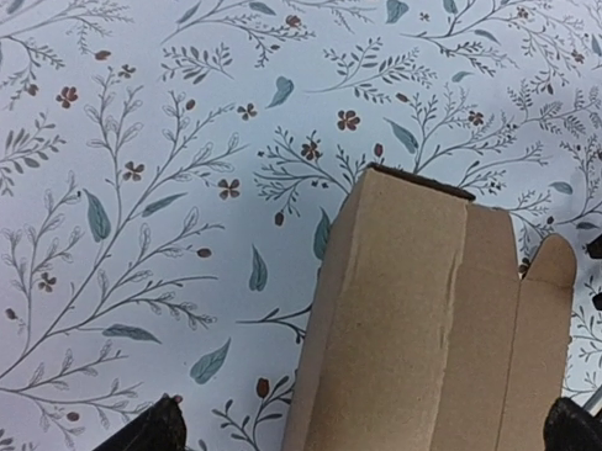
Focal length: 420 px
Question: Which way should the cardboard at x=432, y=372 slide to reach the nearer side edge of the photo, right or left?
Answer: right

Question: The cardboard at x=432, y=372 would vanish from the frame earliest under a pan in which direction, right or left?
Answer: left

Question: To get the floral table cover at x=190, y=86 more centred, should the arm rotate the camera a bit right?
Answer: no

